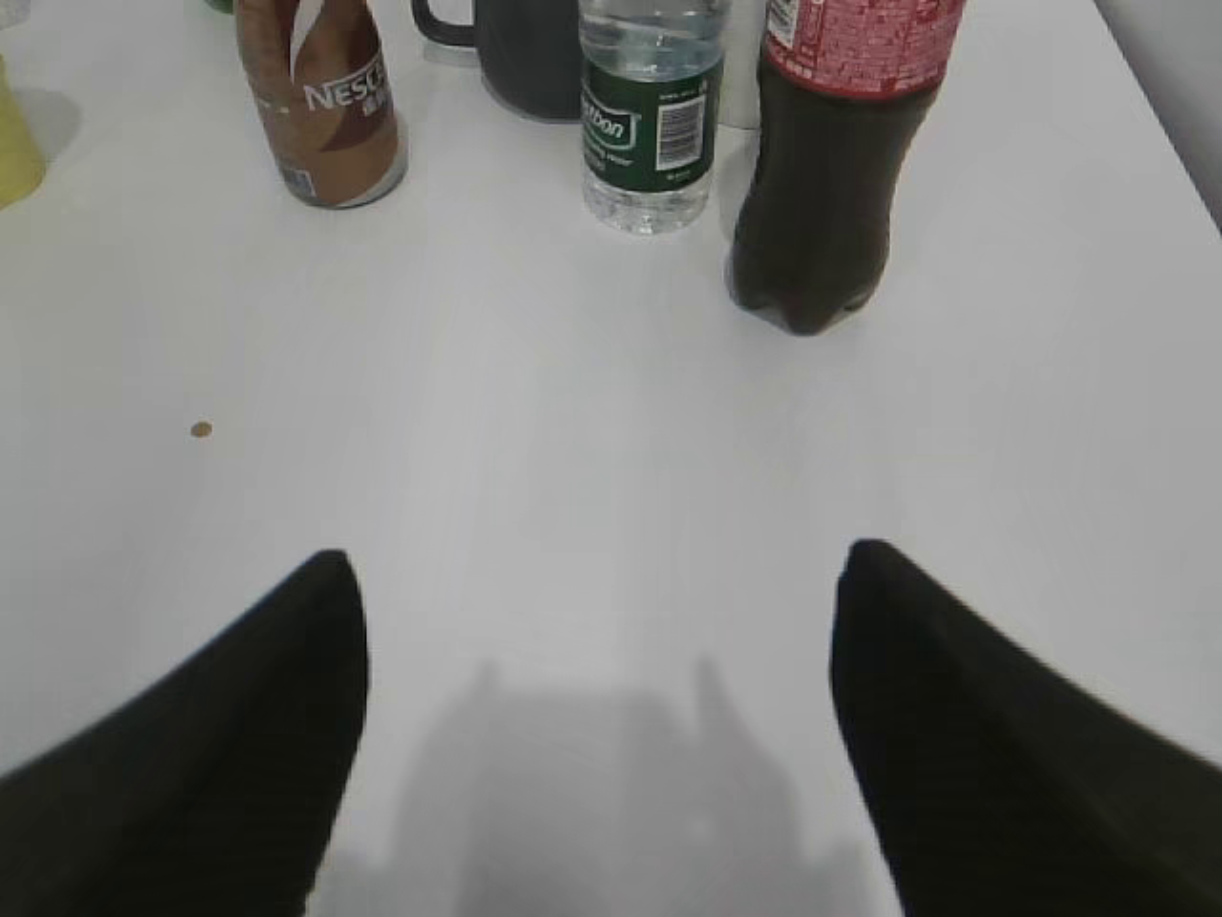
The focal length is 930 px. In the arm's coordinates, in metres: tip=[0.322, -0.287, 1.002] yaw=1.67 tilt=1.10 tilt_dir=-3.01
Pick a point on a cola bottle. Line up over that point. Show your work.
Cola bottle: pixel (841, 153)
Going straight down, the gripper lands at: (635, 897)
Gap right in the picture ≈ 0.074 m
Gap up in the picture ≈ 0.197 m
Picture right, in the arm's axes = (cos(yaw), sin(yaw)) = (cos(1.67), sin(1.67)) = (-0.099, 0.995)
Picture up, in the arm's axes = (-sin(yaw), cos(yaw)) = (-0.995, -0.099)
Move = gap right · picture right + gap up · picture up = 0.074 · (-0.099, 0.995) + 0.197 · (-0.995, -0.099) = (-0.203, 0.054) m
Goal = tip + move = (0.322, -0.287) + (-0.203, 0.054) = (0.119, -0.233) m
Length of the move = √((-0.203)² + 0.054²) = 0.210 m
Already lined up (within 0.02 m)? 0.210 ≥ 0.02, so no
